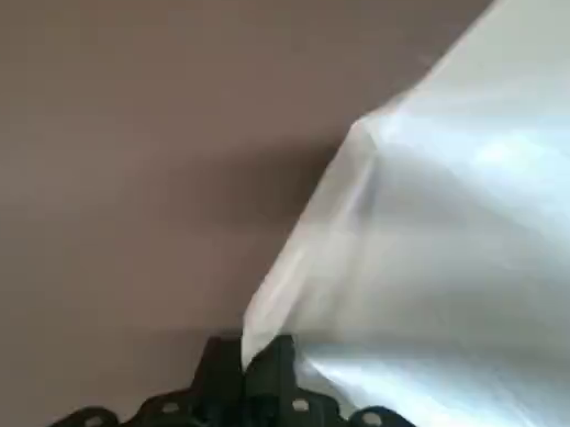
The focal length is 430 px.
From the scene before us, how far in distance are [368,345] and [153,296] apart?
92mm

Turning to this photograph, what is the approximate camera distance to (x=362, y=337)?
6.29 inches

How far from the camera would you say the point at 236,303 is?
169 millimetres

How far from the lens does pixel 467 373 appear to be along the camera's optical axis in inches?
6.01

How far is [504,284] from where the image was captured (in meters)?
0.15

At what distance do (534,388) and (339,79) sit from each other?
0.417 feet

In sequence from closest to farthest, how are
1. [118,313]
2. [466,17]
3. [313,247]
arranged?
[466,17] < [313,247] < [118,313]

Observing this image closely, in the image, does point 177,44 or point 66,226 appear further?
point 66,226

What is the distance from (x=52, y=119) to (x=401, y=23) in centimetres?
14.6

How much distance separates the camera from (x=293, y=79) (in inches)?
5.94

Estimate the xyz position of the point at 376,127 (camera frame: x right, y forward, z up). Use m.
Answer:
(0.031, 0.145, 0.029)

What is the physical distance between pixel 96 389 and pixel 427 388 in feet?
0.49

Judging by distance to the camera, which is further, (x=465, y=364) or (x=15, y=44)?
(x=15, y=44)

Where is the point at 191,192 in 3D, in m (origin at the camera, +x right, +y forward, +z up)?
(-0.037, 0.168, 0.008)

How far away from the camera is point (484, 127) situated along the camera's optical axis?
0.14 meters

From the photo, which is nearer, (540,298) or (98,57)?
(540,298)

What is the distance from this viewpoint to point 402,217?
0.15 meters

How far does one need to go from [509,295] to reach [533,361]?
0.082 ft

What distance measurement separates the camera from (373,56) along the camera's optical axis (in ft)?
0.47

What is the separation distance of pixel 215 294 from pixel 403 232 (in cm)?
7.8

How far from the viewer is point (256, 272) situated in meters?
0.16

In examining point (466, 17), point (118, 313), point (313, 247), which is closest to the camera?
point (466, 17)

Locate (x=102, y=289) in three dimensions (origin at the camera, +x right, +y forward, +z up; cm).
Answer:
(-8.2, 18.9, -3.4)
